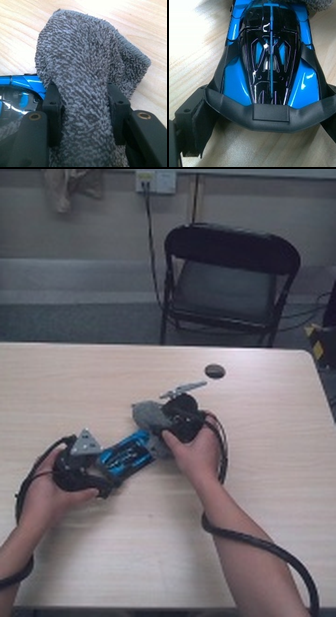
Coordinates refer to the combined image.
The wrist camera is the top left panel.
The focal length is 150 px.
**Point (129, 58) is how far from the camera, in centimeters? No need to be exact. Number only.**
11

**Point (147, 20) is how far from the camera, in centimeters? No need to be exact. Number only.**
18

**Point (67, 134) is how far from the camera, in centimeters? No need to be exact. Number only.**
7

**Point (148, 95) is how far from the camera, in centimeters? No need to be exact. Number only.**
14

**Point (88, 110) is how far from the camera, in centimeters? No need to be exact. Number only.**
7

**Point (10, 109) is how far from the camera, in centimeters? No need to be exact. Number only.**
9

